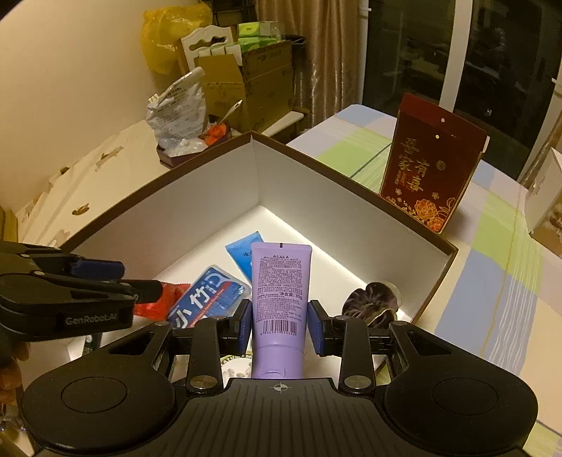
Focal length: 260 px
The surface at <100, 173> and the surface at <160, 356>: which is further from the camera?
surface at <100, 173>
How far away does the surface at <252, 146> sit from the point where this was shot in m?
0.289
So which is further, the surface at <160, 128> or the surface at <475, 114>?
surface at <475, 114>
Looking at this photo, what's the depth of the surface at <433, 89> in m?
2.004
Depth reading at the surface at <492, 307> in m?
0.244
